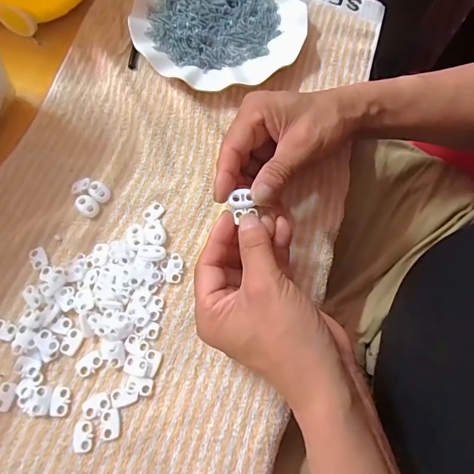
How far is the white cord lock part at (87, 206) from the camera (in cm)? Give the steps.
Edge pixels: (77, 197), (97, 215)
True span ≈ 2.3 cm
Span in the image = sqrt((97 - 77)^2 + (215 - 197)^2) = 27 px
Focal length ≈ 380 px
Depth = focal length * true span / span in the image = 380 * 2.3 / 27 = 32.4 cm
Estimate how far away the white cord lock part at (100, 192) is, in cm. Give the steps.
Edge pixels: (90, 182), (109, 199)
True span ≈ 2.2 cm
Span in the image = sqrt((109 - 90)^2 + (199 - 182)^2) = 25 px
Depth = focal length * true span / span in the image = 380 * 2.2 / 25 = 33.4 cm
